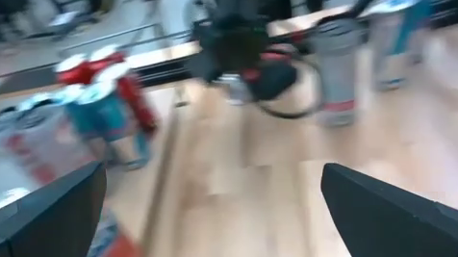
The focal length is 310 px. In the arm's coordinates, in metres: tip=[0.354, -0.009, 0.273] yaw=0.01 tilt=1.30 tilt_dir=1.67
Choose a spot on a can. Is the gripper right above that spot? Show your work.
Can: at (118, 73)
Where the gripper would land: below the image
Gap right in the image ≈ -0.147 m
Gap up in the image ≈ 0.335 m
Image right, in the arm's axes = (cos(yaw), sin(yaw)) = (cos(0.01), sin(0.01)) = (1.000, 0.010)
Image up, in the arm's axes = (-sin(yaw), cos(yaw)) = (-0.010, 1.000)
Move = gap right × image right + gap up × image up = -0.147 × (1.000, 0.010) + 0.335 × (-0.010, 1.000) = (-0.150, 0.334) m
Goal = tip + move = (0.354, -0.009) + (-0.150, 0.334) = (0.204, 0.325) m
Length of the move = √((-0.150)² + 0.334²) = 0.366 m
Lined up (within 0.02 m)? 0.366 ≥ 0.02, so no
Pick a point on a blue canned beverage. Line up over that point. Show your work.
Blue canned beverage: at (110, 112)
Where the gripper would land: below the image
Gap right in the image ≈ -0.152 m
Gap up in the image ≈ 0.262 m
Image right, in the arm's axes = (cos(yaw), sin(yaw)) = (cos(0.01), sin(0.01)) = (1.000, 0.010)
Image up, in the arm's axes = (-sin(yaw), cos(yaw)) = (-0.010, 1.000)
Move = gap right × image right + gap up × image up = -0.152 × (1.000, 0.010) + 0.262 × (-0.010, 1.000) = (-0.155, 0.260) m
Goal = tip + move = (0.354, -0.009) + (-0.155, 0.260) = (0.199, 0.251) m
Length of the move = √((-0.155)² + 0.260²) = 0.303 m
Lined up to begin with (within 0.02 m)? 0.303 ≥ 0.02, so no
